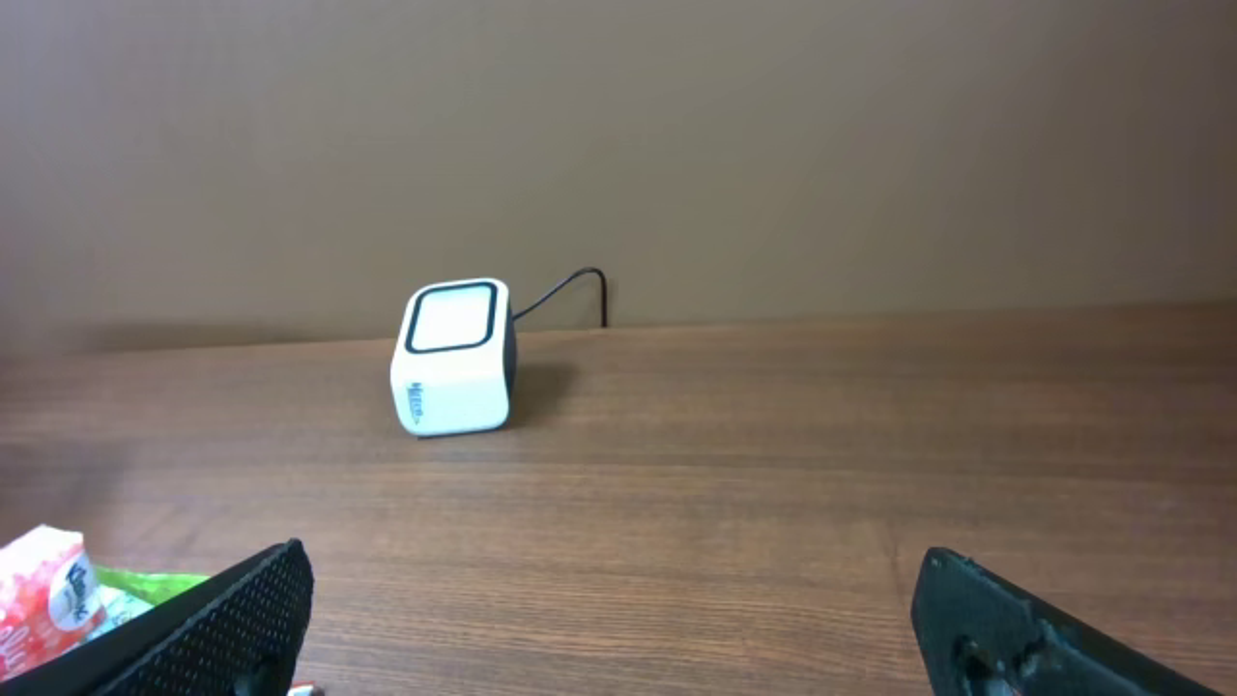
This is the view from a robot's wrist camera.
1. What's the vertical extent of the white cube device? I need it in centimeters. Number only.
8.5
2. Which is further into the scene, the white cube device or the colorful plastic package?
white cube device
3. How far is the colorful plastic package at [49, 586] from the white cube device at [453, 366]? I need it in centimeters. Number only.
26.0
